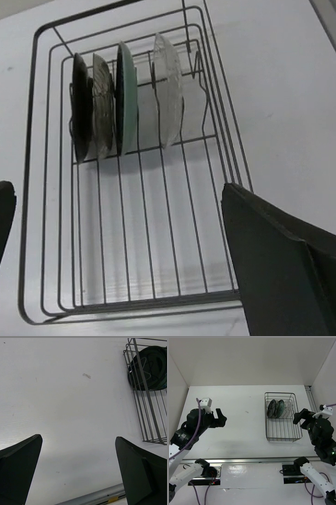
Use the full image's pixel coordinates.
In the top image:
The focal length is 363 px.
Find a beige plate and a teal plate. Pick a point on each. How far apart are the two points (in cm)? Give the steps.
Beige plate: pixel (100, 105), depth ≈ 43.9 cm
Teal plate: pixel (126, 100), depth ≈ 42.6 cm
Offset in the image plane ≈ 3.2 cm
Depth offset = 43.9 − 42.6 = 1.3 cm
Distance = √(offset in the image plane² + depth offset²) = √(3.2² + 1.3²) = 3.5 cm
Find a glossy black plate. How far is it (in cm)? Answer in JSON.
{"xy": [78, 105], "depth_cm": 42.7}
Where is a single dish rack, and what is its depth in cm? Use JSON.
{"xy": [37, 201], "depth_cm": 53.8}
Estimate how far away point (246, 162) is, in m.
0.468
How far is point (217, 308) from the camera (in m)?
0.408
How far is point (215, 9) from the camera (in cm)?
59.5
